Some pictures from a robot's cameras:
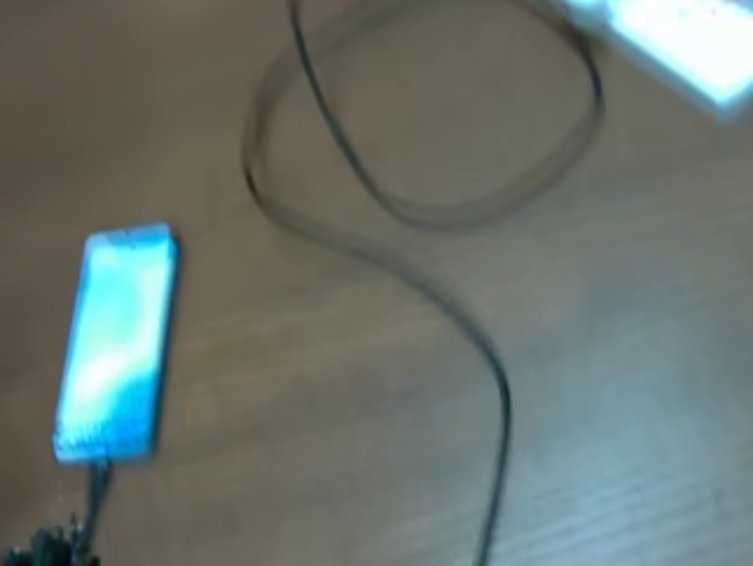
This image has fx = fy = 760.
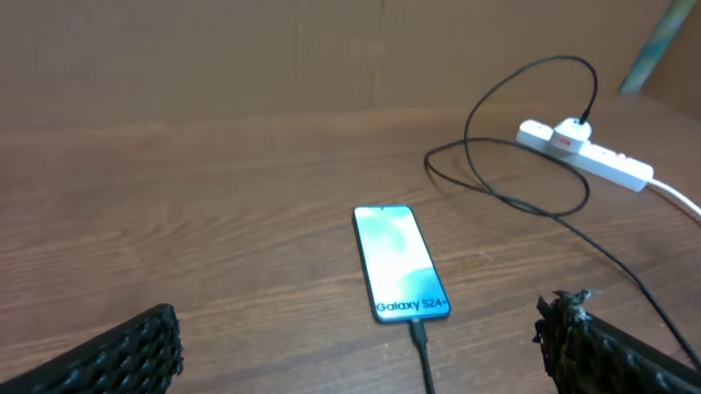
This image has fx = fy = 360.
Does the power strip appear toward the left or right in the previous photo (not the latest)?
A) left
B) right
B
